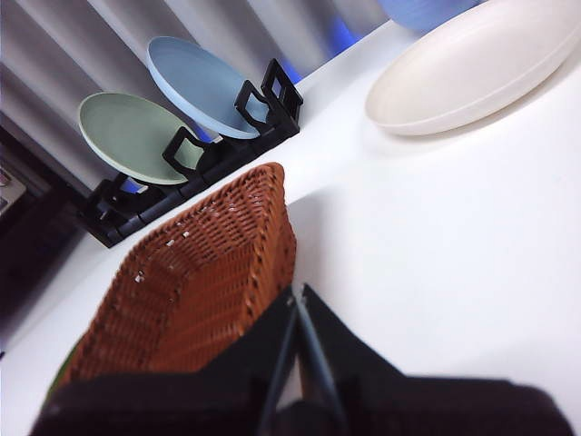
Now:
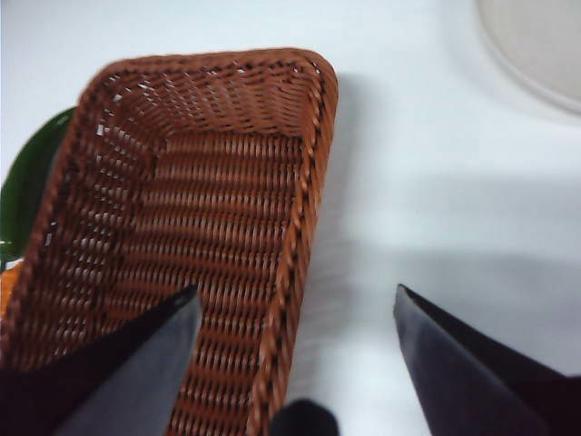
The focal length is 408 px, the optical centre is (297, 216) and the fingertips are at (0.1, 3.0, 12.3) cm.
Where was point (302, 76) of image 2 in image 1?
[263, 177]
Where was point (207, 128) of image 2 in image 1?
[215, 258]
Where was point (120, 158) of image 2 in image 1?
[151, 295]
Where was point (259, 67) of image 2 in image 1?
[236, 187]
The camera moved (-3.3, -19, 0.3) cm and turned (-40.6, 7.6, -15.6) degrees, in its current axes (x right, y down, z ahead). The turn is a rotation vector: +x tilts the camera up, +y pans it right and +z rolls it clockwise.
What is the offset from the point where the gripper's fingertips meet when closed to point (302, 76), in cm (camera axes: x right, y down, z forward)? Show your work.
Same point in image 1: (263, 177)
Lens distortion: small
Without the rotation = (263, 177) rotated by (40.6, -7.6, 15.6) degrees = (249, -233)
Parallax in y = -233 - 76 = -309 px
Pixels from centre = -233 - 216 = -449 px
Depth = (focal length * move down - pixels from centre * move ahead) / parallax = (408 * (-19) - (-449) * 0.3) / (-309) = (-7752 - (-134.7)) / (-309) = -7617.3 / (-309) = 24.7 cm
Right of the camera = (x - centre x) * depth / focal length = (302 - 297) * 24.7 / 408 = 0.3 cm
Down from the camera = (y - centre y) * depth / focal length = (76 - 216) * 24.7 / 408 = -8.5 cm
From the fingertips = (right, down, depth) - fingertips = (0.3, -8.5, 24.7) - (0.1, 3.0, 12.3) = (0.2, -11.5, 12.4) cm
Would the fingertips close on that exact spot? no
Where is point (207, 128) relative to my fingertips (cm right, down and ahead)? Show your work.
Same point in image 1: (215, 258)
Lens distortion: small
Without the rotation = (215, 258) rotated by (40.6, -7.6, 15.6) degrees = (165, -112)
Parallax in y = -112 - 128 = -240 px
Pixels from centre = -112 - 216 = -328 px
Depth = (focal length * move down - pixels from centre * move ahead) / parallax = (408 * (-19) - (-328) * 0.3) / (-240) = (-7752 - (-98.4)) / (-240) = -7653.6 / (-240) = 31.9 cm
Right of the camera = (x - centre x) * depth / focal length = (207 - 297) * 31.9 / 408 = -7.0 cm
Down from the camera = (y - centre y) * depth / focal length = (128 - 216) * 31.9 / 408 = -6.9 cm
From the fingertips = (right, down, depth) - fingertips = (-7.0, -6.9, 31.9) - (0.1, 3.0, 12.3) = (-7.1, -9.9, 19.6) cm
Would the fingertips close on that exact spot? no
